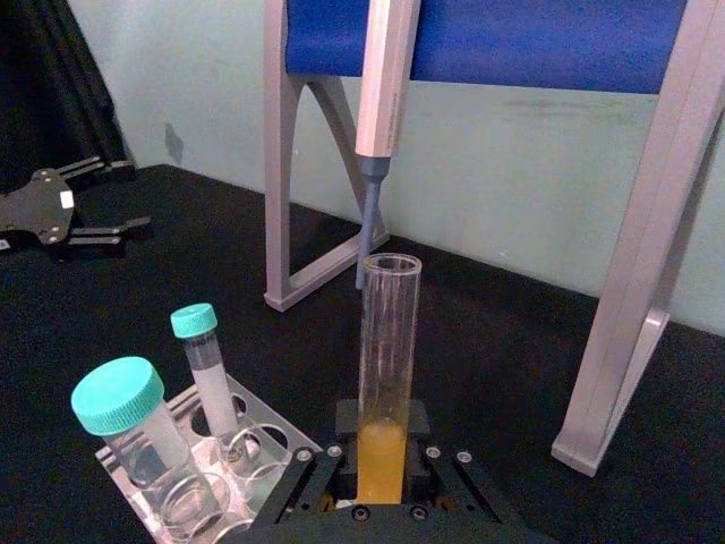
Out of the spot at (406, 210) and the spot at (429, 317), which one is the farther away? Tell me briefly.
Farther: the spot at (406, 210)
Give the depth of the spot at (463, 209) relative to the camera. Roughly is fine. Tell me briefly.
Depth: 18 inches.
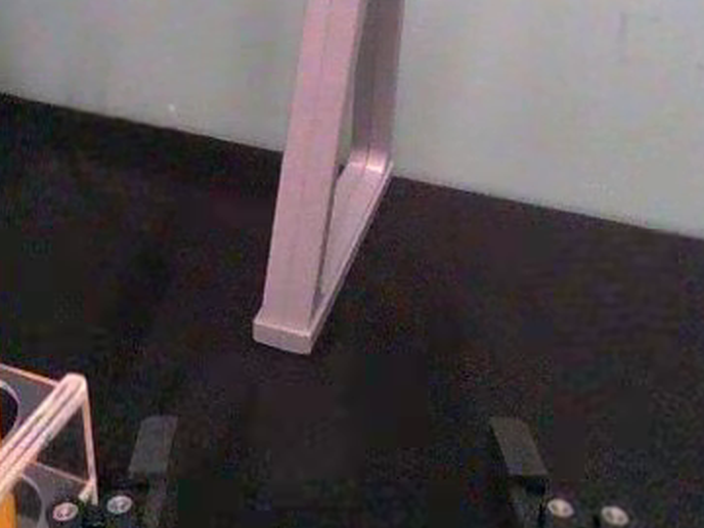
Out of the spot at (570, 49) and the spot at (112, 302), which one is the farther away? Tell me briefly.
Farther: the spot at (570, 49)
Give the depth of the spot at (98, 87) relative to the camera. Roughly is fine. Tell me briefly.
Depth: 19 inches.
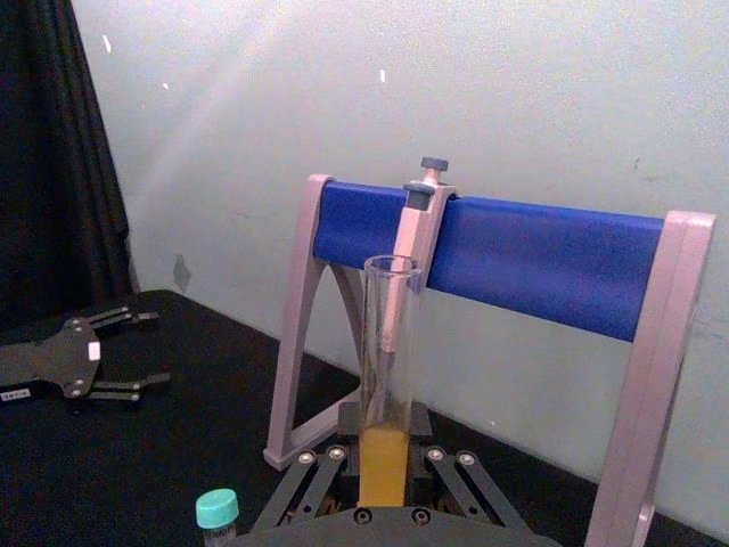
Out of the spot at (655, 519) and the spot at (689, 179), which one is the farther away? Tell me briefly.
Farther: the spot at (655, 519)
Give the depth of the spot at (447, 35) relative to the camera. Roughly is fine. Tell me briefly.
Depth: 16 inches.
